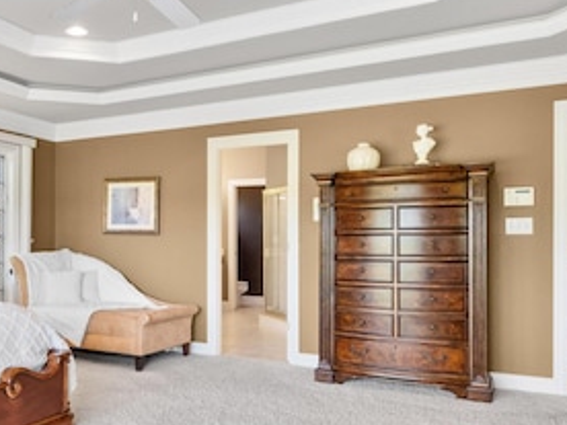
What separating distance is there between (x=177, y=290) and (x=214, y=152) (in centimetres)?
138

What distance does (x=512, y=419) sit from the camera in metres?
3.91

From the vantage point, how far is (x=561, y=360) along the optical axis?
15.4 feet

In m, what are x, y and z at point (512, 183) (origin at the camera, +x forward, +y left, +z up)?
(4.86, -1.61, 0.19)

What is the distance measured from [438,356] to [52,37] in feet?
11.9

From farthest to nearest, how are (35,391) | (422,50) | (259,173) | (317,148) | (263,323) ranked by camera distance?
(259,173)
(263,323)
(317,148)
(422,50)
(35,391)

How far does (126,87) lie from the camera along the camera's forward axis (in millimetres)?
5251

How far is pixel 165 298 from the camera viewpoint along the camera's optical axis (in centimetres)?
575

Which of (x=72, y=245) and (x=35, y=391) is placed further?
(x=72, y=245)

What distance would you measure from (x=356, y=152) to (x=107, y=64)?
2049 millimetres

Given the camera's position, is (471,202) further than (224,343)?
No

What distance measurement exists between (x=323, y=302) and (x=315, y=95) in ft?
5.87

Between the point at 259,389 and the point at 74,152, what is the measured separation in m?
3.33

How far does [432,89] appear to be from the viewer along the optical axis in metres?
5.03

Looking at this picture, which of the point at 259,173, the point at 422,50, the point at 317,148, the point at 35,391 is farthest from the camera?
the point at 259,173

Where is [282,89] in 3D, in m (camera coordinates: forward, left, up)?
(5.20, 0.05, 1.03)

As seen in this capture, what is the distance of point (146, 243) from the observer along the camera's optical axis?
584 cm

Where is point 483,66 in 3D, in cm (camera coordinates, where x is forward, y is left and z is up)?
(487, -140, 106)

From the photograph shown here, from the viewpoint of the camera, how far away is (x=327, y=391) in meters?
4.41

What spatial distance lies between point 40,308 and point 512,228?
387 cm

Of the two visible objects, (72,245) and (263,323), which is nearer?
(72,245)

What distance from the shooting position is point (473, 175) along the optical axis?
450 cm

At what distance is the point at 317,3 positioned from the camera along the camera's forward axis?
3.95 meters
